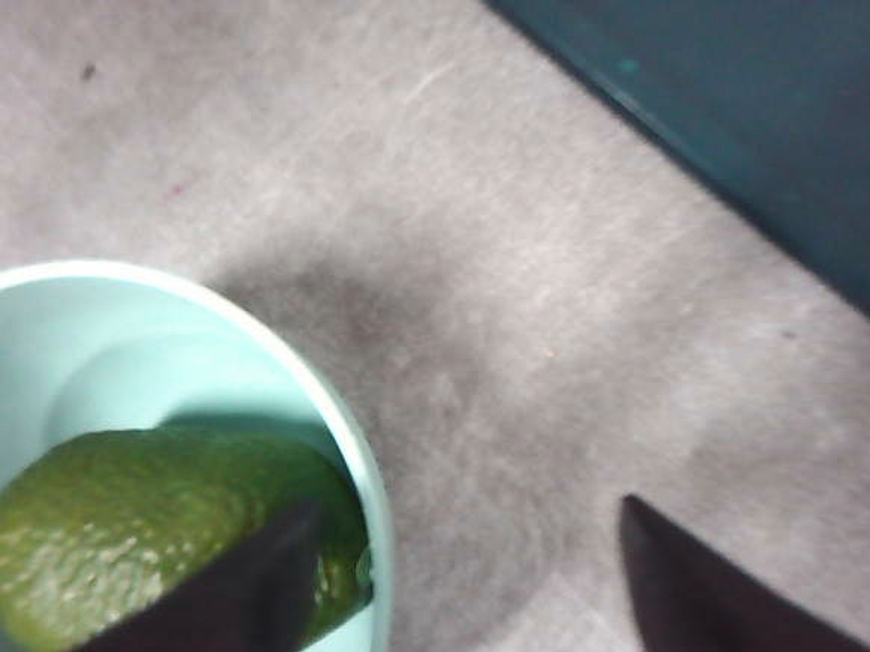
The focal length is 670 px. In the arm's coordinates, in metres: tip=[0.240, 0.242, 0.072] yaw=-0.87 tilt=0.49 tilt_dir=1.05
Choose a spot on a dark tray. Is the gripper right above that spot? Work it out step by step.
Dark tray: at (784, 121)
Going straight down, the gripper lands at: (502, 491)
Offset right in the picture ≈ 0.066 m
Offset up in the picture ≈ 0.088 m
Picture right, in the arm's axes = (cos(yaw), sin(yaw)) = (cos(-0.87), sin(-0.87)) = (0.645, -0.764)
Picture up, in the arm's axes = (-sin(yaw), cos(yaw)) = (0.764, 0.645)
Move = offset right * picture right + offset up * picture up = 0.066 * (0.645, -0.764) + 0.088 * (0.764, 0.645) = (0.110, 0.006) m
Goal = tip + move = (0.240, 0.242) + (0.110, 0.006) = (0.350, 0.248) m
Distance to move = sqrt(0.110^2 + 0.006^2) = 0.110 m
Lined up (within 0.02 m)? 0.110 >= 0.02, so no
